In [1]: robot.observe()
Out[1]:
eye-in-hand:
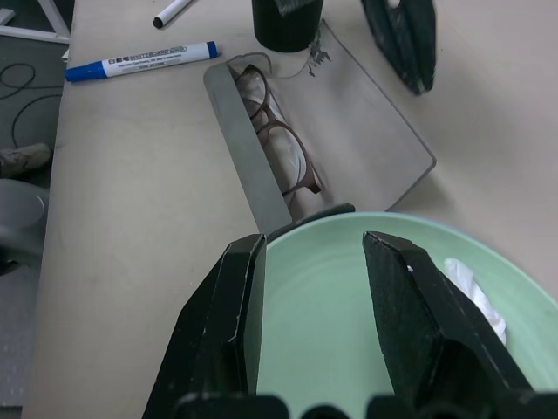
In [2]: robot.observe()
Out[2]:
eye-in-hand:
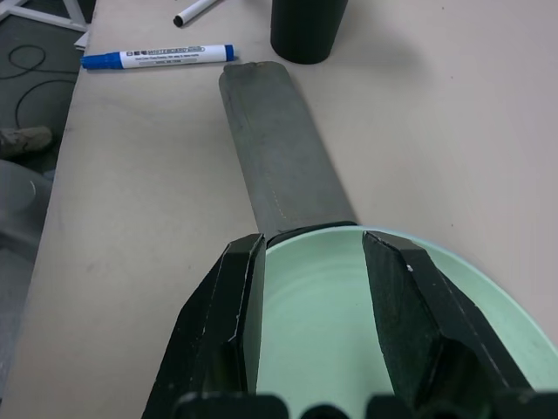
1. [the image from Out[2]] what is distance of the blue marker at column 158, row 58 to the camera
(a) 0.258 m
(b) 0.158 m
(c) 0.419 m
a
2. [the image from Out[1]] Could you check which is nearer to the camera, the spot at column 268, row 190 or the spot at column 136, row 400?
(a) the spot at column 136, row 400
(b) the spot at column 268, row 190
a
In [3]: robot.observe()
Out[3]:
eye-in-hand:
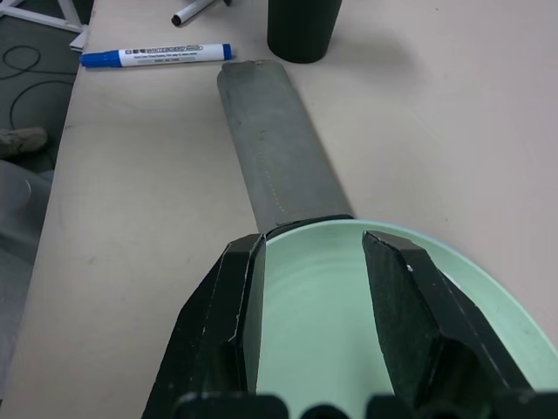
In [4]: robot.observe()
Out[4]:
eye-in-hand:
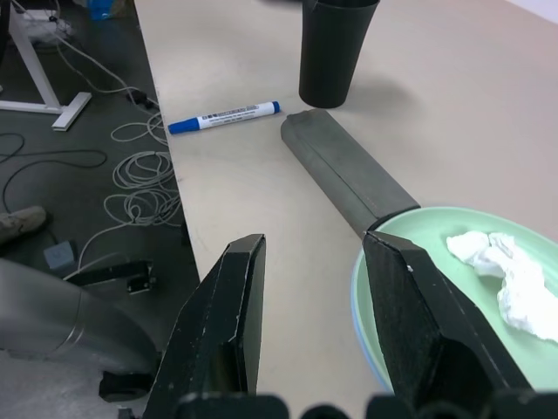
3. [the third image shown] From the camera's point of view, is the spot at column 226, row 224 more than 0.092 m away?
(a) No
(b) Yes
b
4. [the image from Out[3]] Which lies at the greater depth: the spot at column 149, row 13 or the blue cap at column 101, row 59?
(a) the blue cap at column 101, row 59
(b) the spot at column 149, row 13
b
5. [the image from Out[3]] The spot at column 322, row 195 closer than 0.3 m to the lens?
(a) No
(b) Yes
b
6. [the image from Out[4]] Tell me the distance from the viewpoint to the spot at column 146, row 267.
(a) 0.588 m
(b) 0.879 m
b
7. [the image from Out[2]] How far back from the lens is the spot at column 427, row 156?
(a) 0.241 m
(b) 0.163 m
a
